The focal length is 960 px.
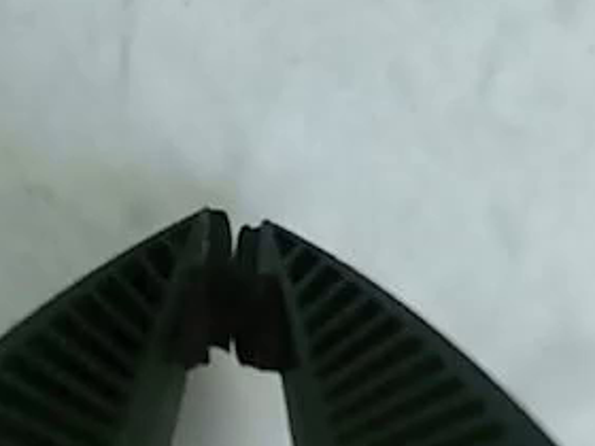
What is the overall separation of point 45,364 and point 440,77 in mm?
90

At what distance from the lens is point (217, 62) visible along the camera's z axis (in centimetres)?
16.1

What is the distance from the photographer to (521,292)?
0.169 m

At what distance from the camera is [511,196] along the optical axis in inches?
6.57

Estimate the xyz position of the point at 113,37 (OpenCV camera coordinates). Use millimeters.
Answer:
(-31, -31, 160)

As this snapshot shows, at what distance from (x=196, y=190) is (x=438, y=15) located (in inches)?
2.04

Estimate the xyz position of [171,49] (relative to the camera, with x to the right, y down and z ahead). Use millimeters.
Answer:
(-22, -29, 161)

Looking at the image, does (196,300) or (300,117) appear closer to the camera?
(196,300)

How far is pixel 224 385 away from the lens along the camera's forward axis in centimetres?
16.4

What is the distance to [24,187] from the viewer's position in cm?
16.0

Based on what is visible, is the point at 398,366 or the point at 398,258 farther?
the point at 398,258

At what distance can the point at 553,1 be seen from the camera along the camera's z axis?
0.544ft

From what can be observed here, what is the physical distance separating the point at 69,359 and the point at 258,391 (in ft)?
0.203

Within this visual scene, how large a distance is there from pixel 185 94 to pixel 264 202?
2.3 centimetres

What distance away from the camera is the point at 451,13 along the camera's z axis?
6.50 inches

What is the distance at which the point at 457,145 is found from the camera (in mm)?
166

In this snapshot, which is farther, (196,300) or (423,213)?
(423,213)

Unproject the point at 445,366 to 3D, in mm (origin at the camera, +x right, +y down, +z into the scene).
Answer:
(16, 15, 104)

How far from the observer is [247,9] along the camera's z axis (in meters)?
0.161

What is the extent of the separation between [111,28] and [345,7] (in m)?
0.040

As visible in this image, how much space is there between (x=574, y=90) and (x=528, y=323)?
0.042m
